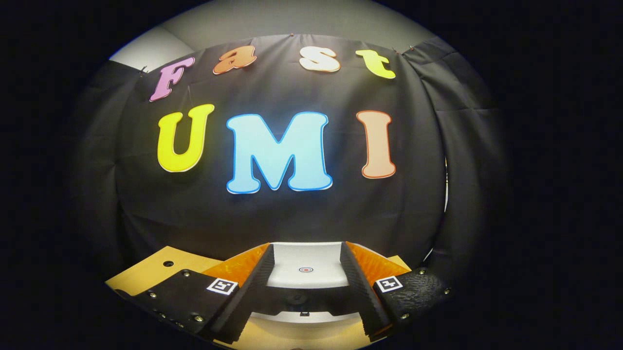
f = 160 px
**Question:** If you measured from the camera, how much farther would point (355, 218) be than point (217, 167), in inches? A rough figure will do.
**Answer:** 3

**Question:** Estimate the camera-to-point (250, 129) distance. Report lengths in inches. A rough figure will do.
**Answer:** 18

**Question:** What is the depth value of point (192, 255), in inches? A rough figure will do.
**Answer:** 18

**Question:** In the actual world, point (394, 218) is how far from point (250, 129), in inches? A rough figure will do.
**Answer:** 26

